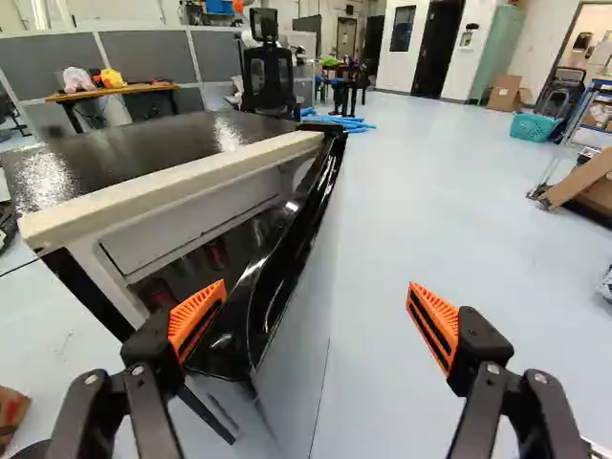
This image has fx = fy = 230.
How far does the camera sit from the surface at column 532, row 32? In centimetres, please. In camera coordinates, the surface at column 532, row 32 has a depth of 470.7 centimetres.
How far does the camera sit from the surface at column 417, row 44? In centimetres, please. In camera coordinates, the surface at column 417, row 44 has a depth of 604.5 centimetres.
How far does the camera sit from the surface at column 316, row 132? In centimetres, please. In camera coordinates, the surface at column 316, row 132 has a depth of 44.3 centimetres.
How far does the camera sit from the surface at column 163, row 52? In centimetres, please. In camera coordinates, the surface at column 163, row 52 has a depth of 225.6 centimetres.
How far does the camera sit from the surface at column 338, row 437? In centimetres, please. In camera coordinates, the surface at column 338, row 437 has a depth of 67.5 centimetres.
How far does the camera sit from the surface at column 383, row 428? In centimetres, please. In camera coordinates, the surface at column 383, row 428 has a depth of 69.0 centimetres.
